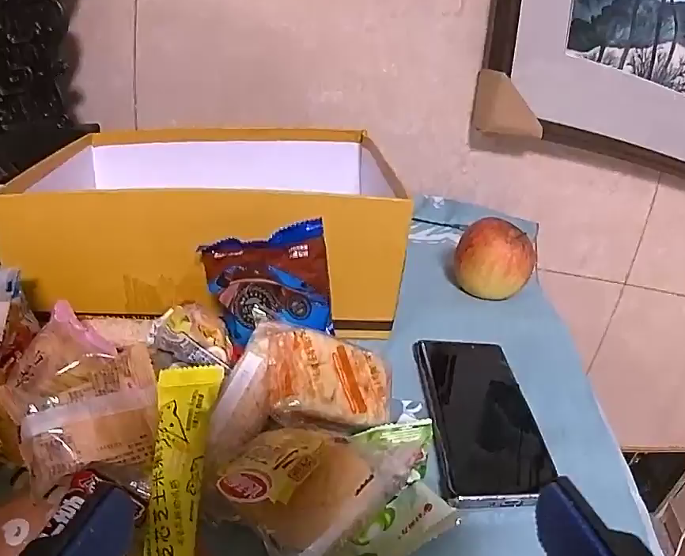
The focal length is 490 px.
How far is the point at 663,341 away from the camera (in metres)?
0.79

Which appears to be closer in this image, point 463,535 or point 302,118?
point 463,535

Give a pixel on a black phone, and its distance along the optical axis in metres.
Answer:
(481,422), 0.301 metres

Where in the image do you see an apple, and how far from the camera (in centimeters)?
(494, 259), 43.2 centimeters

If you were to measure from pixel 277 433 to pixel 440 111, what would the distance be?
531mm

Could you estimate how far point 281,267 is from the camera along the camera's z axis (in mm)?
292

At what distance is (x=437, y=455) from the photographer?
0.929 feet

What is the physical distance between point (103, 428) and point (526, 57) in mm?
610

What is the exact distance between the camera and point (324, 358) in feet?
0.88

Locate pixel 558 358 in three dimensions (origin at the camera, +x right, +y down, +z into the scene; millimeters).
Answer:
(186, 65, 384)

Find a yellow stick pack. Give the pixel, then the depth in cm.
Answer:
(172, 501), 18.9 cm

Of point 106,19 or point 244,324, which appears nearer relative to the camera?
point 244,324

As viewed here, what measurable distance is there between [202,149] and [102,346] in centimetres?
32.0

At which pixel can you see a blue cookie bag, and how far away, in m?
(271, 279), 0.294 m

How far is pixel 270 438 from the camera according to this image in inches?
8.73

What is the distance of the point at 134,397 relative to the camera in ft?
0.73

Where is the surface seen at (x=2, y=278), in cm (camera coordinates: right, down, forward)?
(-23.2, -0.8, 27.6)

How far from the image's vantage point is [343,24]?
0.58 meters

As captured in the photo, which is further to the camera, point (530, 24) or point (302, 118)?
point (302, 118)

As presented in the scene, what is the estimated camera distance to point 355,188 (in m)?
0.56

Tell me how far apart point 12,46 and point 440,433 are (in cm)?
69.9

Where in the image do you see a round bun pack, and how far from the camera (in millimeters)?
(311,478), 185 millimeters
